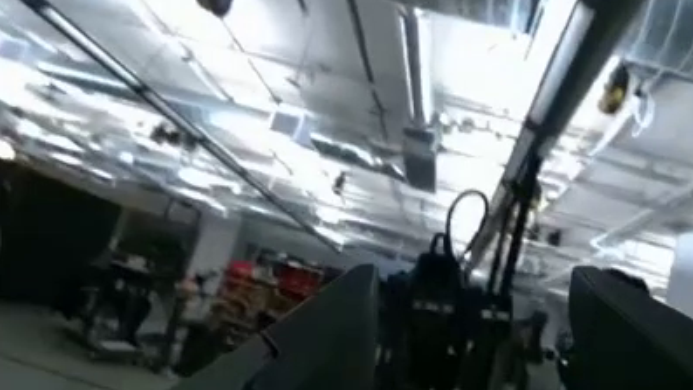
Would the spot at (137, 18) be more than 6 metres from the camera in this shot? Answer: no
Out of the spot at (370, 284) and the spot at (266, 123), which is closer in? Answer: spot at (370, 284)
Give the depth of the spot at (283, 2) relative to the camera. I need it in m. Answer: 3.06
